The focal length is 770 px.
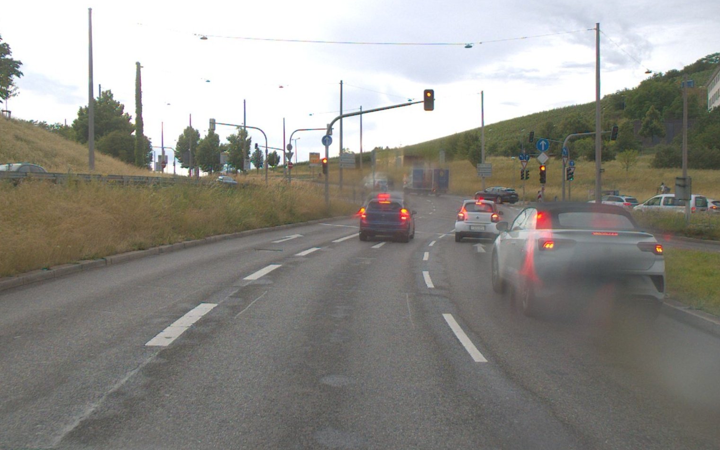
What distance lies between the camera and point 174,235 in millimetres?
21028

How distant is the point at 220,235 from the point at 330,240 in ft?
11.9

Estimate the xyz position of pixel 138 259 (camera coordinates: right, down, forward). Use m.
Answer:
(-4.87, 0.71, 16.72)

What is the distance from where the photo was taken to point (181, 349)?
7.52m

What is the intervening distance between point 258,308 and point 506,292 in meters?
4.59

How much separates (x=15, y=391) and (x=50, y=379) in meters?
0.36

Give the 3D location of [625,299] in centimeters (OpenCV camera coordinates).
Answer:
(336, 89, 983)

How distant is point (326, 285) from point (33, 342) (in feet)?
19.7

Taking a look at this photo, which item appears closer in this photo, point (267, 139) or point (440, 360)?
point (440, 360)

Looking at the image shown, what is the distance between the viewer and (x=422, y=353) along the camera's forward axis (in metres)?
7.75

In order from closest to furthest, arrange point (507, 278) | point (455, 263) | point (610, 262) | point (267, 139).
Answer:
1. point (610, 262)
2. point (507, 278)
3. point (455, 263)
4. point (267, 139)

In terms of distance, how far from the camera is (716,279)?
14.2m

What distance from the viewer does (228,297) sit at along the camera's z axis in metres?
11.3

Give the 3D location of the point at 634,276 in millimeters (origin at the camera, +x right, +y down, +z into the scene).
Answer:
(3227, 579, 9144)

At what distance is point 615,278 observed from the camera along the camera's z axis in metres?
9.65

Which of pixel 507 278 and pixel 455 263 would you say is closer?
pixel 507 278

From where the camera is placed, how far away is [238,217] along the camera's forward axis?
27.8 metres

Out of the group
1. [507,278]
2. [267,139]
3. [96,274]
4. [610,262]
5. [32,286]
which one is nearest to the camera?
[610,262]

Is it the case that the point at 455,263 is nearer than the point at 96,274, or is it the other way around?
the point at 96,274

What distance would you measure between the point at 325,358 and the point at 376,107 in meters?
34.9

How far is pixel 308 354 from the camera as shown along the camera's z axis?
7503 millimetres

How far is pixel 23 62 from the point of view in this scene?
6517 cm

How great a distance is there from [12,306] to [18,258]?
9.10 feet
